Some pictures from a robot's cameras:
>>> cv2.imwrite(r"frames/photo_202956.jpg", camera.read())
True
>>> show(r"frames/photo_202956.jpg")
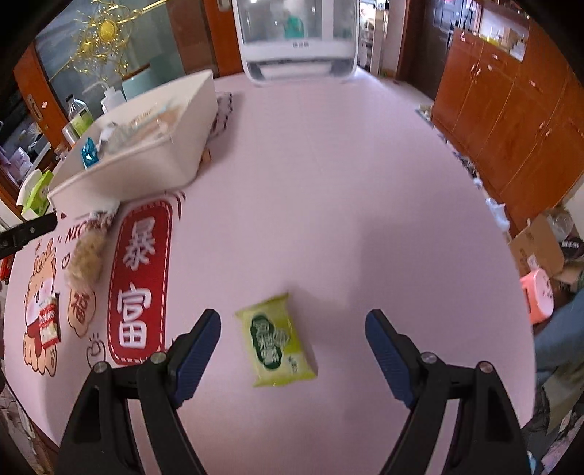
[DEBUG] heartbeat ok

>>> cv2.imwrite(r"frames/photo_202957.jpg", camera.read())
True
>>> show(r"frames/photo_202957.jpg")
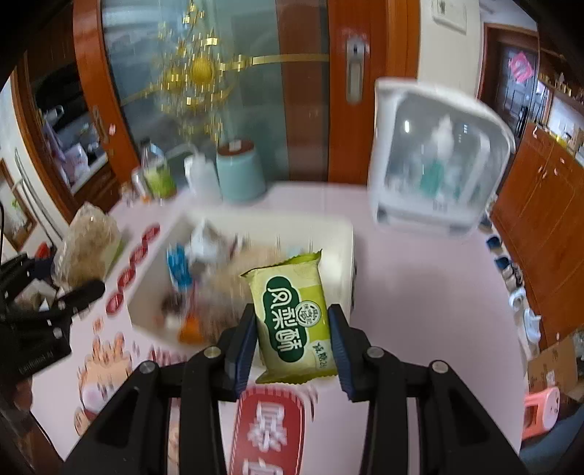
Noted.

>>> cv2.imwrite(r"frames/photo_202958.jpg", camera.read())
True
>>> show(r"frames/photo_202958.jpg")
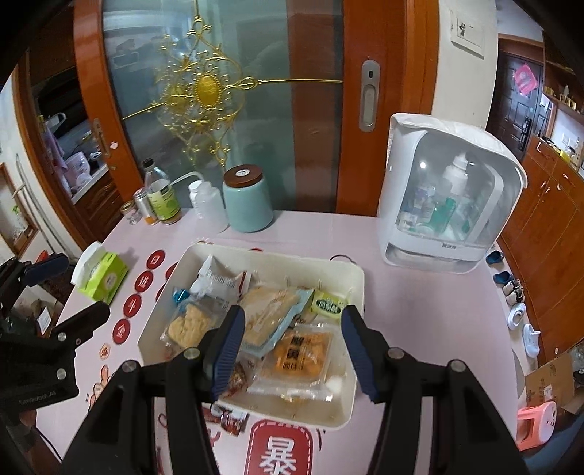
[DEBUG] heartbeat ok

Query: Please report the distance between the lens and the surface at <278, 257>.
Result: Approx. 0.367 metres.
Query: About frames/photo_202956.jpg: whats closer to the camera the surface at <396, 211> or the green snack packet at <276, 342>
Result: The green snack packet at <276, 342>.
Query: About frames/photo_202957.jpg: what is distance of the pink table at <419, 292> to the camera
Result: Approx. 0.350 metres.
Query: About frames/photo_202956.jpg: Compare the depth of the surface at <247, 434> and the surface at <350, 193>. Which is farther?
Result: The surface at <350, 193>.
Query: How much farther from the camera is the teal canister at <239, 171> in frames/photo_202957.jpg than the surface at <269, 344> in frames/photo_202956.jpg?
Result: 0.303 metres.
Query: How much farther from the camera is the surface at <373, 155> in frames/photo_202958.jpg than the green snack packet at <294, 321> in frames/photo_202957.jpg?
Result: 0.341 metres.
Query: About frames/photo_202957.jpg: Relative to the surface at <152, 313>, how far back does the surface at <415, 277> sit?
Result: Approx. 0.057 metres.
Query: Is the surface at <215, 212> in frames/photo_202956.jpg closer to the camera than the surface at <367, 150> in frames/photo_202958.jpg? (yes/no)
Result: Yes.
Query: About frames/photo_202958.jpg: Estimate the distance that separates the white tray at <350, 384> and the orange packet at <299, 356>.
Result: Approx. 0.075 metres.
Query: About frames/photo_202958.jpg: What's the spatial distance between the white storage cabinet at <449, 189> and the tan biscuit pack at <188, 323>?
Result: Approx. 0.488 metres.
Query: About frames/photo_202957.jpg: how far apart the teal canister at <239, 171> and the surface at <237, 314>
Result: Approx. 0.312 metres.
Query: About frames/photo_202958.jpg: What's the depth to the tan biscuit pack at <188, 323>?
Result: Approx. 0.313 metres.
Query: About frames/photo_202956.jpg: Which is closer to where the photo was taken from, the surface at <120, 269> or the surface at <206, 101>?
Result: The surface at <120, 269>.
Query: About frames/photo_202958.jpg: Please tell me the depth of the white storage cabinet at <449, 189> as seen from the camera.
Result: Approx. 0.306 metres.
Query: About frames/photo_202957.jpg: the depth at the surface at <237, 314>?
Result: Approx. 0.298 metres.
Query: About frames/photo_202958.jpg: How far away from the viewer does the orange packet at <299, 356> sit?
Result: Approx. 0.263 metres.
